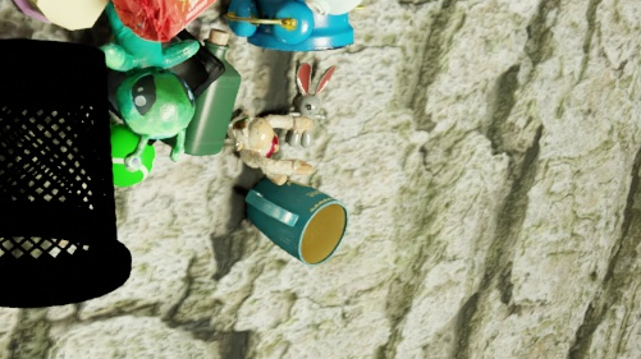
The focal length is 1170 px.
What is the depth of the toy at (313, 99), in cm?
140.5
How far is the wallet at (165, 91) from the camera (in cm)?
118.3
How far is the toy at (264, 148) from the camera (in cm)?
134.9
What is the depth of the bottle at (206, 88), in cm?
124.5
